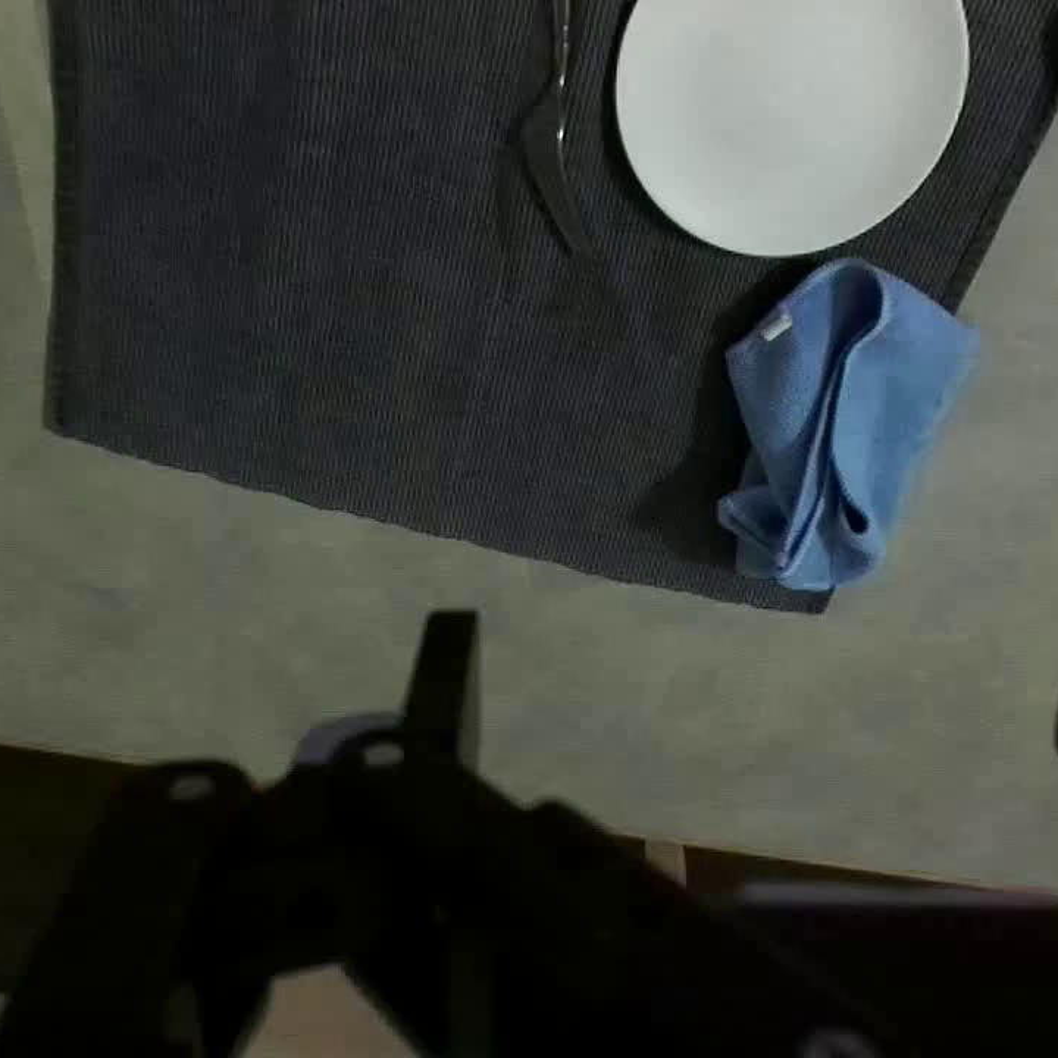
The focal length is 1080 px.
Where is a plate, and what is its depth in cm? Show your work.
Position in the image: (786, 97)
Edge pixels: (619, 127), (952, 127)
Apparent span = 952 − 619 = 333 px
Physical span ≈ 13.9 cm
Distance from the camera = focal length × physical span / apparent span = 1080 × 13.9 / 333 = 45.1 cm
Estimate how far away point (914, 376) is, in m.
0.490
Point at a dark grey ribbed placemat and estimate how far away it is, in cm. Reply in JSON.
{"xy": [341, 340], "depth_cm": 53.3}
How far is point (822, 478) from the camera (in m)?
0.502
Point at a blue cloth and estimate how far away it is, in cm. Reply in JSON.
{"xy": [851, 365], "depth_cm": 48.0}
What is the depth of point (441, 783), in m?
0.109
